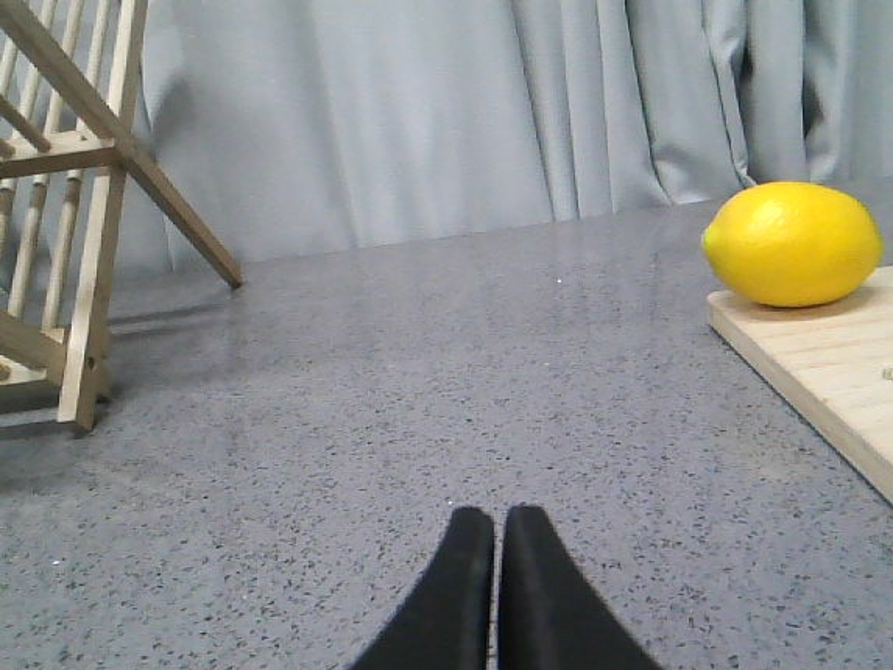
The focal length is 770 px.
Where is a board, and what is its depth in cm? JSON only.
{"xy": [889, 390], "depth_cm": 31.1}
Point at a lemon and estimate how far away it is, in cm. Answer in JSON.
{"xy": [792, 242], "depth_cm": 36.9}
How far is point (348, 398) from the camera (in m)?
0.42
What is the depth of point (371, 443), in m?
0.36
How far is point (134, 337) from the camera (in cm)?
58.0
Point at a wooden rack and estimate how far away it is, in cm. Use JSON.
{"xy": [70, 201], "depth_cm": 49.8}
